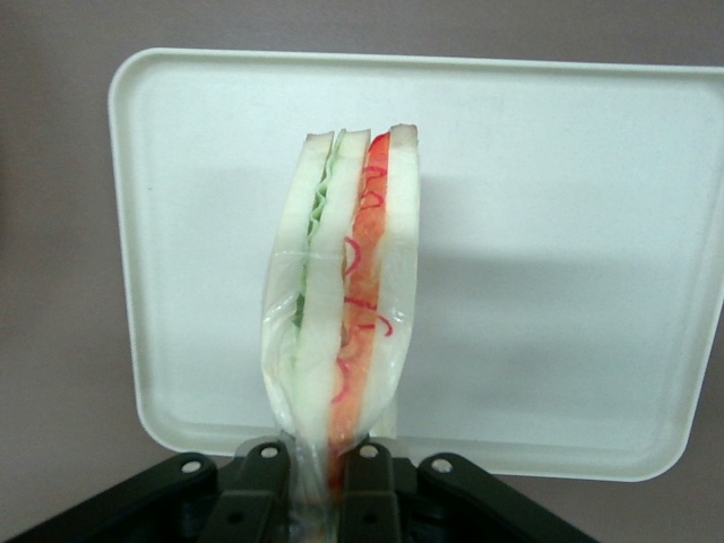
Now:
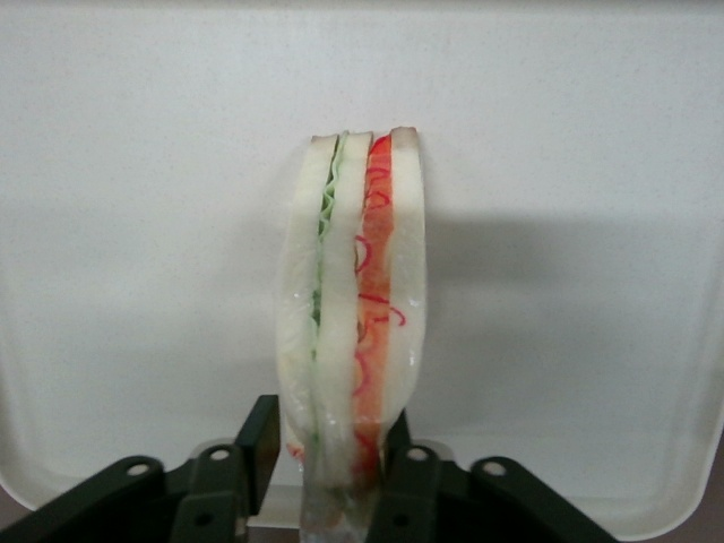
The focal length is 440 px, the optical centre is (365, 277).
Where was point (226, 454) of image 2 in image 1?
on the gripper
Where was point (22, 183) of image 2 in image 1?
[186, 190]
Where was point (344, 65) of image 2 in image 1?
[429, 114]
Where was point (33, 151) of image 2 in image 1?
[198, 167]
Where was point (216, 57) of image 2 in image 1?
[338, 105]
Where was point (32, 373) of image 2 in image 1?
[171, 335]
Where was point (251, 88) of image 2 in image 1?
[361, 128]
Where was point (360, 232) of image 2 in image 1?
moved
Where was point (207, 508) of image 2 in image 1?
on the gripper
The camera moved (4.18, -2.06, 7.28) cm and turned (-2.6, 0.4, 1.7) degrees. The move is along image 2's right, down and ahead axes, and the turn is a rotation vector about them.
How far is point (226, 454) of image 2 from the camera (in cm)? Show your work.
Match in image 1: it moves with the camera, so can't triangulate
Estimated depth ≈ 11.7 cm
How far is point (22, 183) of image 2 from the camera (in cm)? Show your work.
Match in image 1: (186, 190)
Lens distortion: small
With the camera's turn undone = (186, 190) rotated by (2.6, -0.4, -1.7) degrees = (178, 174)
Parallax in x = 178 − 22 = 156 px
Pixels from centre = 178 − 365 = -187 px
Depth = (focal length × move right − pixels from centre × move ahead) / parallax = (440 × 4.18 − (-187) × 7.28) / 156 = (1839.2 − (-1361.36)) / 156 = 3200.56 / 156 = 20.5 cm
